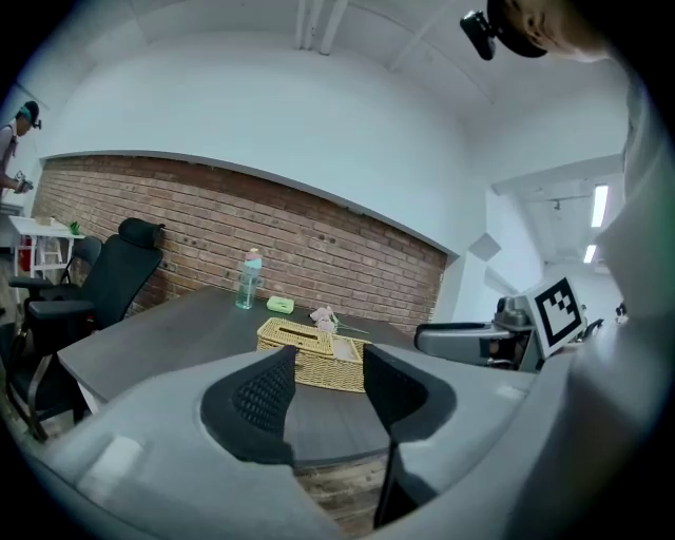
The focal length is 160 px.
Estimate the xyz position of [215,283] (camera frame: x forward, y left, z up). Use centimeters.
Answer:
(79.7, 70.3, -8.7)

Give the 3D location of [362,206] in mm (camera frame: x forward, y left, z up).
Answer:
(887, -152, 363)

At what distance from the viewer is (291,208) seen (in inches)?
35.52

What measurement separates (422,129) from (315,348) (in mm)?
1722

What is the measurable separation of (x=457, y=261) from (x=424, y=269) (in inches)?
13.30

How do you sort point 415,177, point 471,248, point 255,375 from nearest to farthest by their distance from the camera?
point 255,375, point 415,177, point 471,248

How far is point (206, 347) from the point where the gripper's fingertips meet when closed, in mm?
431

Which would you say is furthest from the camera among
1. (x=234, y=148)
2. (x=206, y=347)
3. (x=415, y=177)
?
(x=415, y=177)

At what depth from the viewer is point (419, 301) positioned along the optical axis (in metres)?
1.229

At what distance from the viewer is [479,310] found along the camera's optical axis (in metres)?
1.302

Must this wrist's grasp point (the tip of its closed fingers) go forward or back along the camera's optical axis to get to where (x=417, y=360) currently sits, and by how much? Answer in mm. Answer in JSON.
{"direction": "back", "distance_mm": 29}

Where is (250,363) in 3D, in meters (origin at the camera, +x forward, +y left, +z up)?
(0.076, 0.049, -0.054)

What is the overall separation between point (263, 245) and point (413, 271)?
110.1cm

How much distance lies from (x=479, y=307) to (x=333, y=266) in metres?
1.504

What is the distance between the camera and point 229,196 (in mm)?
790

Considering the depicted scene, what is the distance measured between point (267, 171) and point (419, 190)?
3.277 ft

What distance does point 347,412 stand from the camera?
26.8 centimetres

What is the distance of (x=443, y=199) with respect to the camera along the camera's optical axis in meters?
1.083

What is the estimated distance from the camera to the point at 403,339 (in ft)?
2.724

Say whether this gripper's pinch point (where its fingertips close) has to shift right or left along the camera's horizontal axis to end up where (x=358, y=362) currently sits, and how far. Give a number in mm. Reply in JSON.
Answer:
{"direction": "right", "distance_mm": 44}

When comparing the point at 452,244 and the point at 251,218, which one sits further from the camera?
the point at 452,244

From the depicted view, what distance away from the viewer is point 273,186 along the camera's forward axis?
860mm

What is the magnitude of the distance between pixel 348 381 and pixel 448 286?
51.76 inches

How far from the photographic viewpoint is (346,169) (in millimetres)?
842

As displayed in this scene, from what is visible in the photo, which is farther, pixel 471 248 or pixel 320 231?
pixel 471 248

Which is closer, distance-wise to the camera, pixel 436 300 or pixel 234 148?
pixel 234 148

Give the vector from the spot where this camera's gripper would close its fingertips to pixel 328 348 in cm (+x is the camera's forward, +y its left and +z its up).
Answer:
(24.5, 2.6, -13.8)
